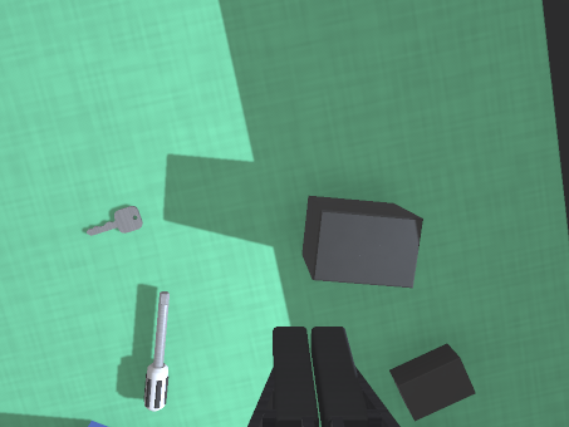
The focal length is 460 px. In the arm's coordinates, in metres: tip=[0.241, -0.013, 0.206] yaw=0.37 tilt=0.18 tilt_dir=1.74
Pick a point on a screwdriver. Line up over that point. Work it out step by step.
Screwdriver: pixel (158, 368)
Where the gripper would land: (266, 187)
Offset right in the picture ≈ -0.097 m
Offset up in the picture ≈ -0.162 m
Picture right, in the arm's axes = (cos(yaw), sin(yaw)) = (cos(0.37), sin(0.37)) = (0.932, 0.362)
Picture up, in the arm's axes = (-sin(yaw), cos(yaw)) = (-0.362, 0.932)
Move = offset right × picture right + offset up × picture up = -0.097 × (0.932, 0.362) + (-0.162) × (-0.362, 0.932) = (-0.032, -0.186) m
Target = tip + move = (0.241, -0.013) + (-0.032, -0.186) = (0.209, -0.199) m
Length of the move = √((-0.032)² + (-0.186)²) = 0.189 m
Lined up already (within 0.02 m)? 0.189 ≥ 0.02, so no
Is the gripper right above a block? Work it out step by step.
Block: pixel (361, 241)
Where the gripper would land: (266, 187)
Offset right in the picture ≈ 0.068 m
Offset up in the picture ≈ -0.032 m
Picture right, in the arm's axes = (cos(yaw), sin(yaw)) = (cos(0.37), sin(0.37)) = (0.932, 0.362)
Picture up, in the arm's axes = (-sin(yaw), cos(yaw)) = (-0.362, 0.932)
Move = offset right × picture right + offset up × picture up = 0.068 × (0.932, 0.362) + (-0.032) × (-0.362, 0.932) = (0.075, -0.005) m
Target = tip + move = (0.241, -0.013) + (0.075, -0.005) = (0.316, -0.018) m
Length of the move = √(0.075² + (-0.005)²) = 0.075 m
Lined up (within 0.02 m)? 0.075 ≥ 0.02, so no
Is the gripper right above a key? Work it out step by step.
Key: pixel (121, 221)
Where the gripper would land: (266, 187)
Offset right in the picture ≈ -0.127 m
Offset up in the picture ≈ -0.030 m
Picture right, in the arm's axes = (cos(yaw), sin(yaw)) = (cos(0.37), sin(0.37)) = (0.932, 0.362)
Picture up, in the arm's axes = (-sin(yaw), cos(yaw)) = (-0.362, 0.932)
Move = offset right × picture right + offset up × picture up = -0.127 × (0.932, 0.362) + (-0.030) × (-0.362, 0.932) = (-0.108, -0.074) m
Target = tip + move = (0.241, -0.013) + (-0.108, -0.074) = (0.133, -0.087) m
Length of the move = √((-0.108)² + (-0.074)²) = 0.131 m
Lined up (within 0.02 m)? 0.131 ≥ 0.02, so no
